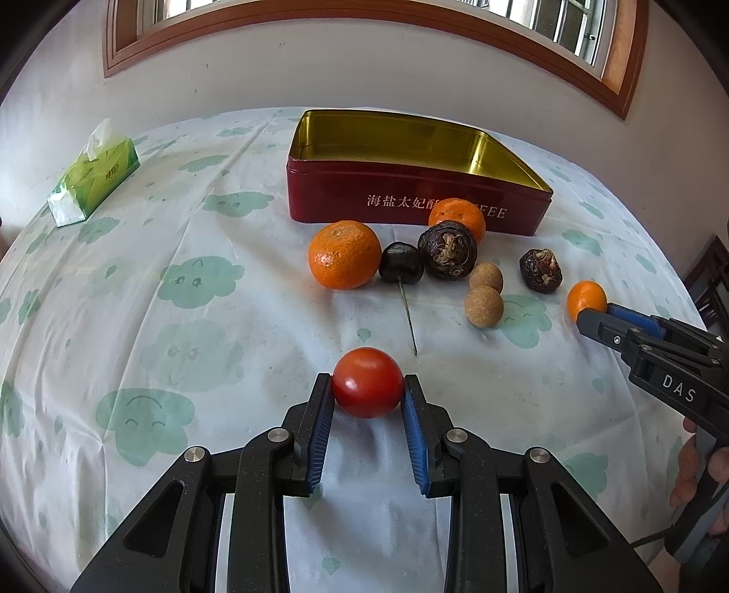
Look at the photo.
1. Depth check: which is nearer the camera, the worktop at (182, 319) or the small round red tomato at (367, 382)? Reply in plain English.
The small round red tomato, by the look of it.
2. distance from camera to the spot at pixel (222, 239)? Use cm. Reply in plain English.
Roughly 18.4cm from the viewpoint.
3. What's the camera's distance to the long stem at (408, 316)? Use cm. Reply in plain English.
16.0cm from the camera.
